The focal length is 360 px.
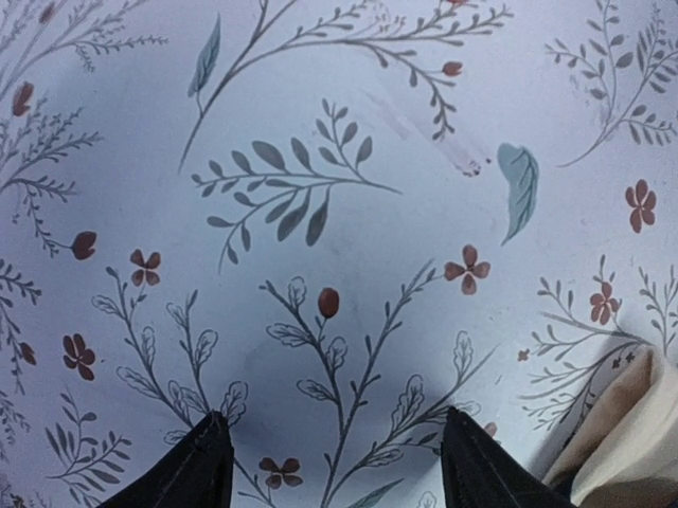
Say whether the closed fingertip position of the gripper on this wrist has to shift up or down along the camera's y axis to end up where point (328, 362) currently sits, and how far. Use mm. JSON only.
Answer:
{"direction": "up", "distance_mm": 21}

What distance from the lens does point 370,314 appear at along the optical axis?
0.311ft

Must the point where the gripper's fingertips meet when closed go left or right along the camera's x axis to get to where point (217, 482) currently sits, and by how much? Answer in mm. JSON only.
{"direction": "left", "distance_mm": 33}

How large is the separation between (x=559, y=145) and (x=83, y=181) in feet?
0.495

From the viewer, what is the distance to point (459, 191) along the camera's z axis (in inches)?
3.64

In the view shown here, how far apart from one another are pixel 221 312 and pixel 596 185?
0.118 metres

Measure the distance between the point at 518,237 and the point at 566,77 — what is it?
0.183 feet

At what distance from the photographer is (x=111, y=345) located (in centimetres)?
9.9

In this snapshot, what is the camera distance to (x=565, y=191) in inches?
3.57

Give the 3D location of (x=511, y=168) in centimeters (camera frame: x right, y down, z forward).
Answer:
(4.9, -2.2, 9.2)

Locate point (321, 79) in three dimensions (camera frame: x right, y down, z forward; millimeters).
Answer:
(-4, -47, 94)

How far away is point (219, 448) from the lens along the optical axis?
85mm

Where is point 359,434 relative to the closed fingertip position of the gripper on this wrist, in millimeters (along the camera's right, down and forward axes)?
(7, 2, 2)

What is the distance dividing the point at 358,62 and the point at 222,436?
0.112 metres

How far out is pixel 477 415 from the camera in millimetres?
94

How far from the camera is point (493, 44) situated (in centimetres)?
9.1

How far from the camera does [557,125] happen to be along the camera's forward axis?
0.090m

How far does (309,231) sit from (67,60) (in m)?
0.116

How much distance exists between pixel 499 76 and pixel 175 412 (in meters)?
0.143

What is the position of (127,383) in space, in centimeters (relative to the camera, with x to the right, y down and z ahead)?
(-6.8, 4.4, 9.9)

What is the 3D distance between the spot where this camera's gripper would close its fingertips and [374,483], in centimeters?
2.4

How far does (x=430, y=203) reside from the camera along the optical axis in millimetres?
93
